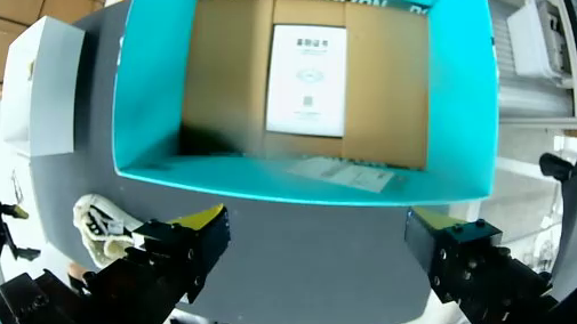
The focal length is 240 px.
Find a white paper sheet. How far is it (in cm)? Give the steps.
Pixel: (309, 79)
Edges: (268, 78), (345, 82)
Span in pixels = √((345 − 268)² + (82 − 78)²) = 77 px
True span ≈ 11.1 cm
Depth = focal length × true span ÷ span in pixels = 240 × 11.1 ÷ 77 = 34.6 cm
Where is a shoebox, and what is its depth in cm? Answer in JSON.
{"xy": [297, 181], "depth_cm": 23.5}
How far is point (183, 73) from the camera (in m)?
0.33
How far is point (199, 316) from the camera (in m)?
0.35
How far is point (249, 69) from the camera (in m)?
0.34
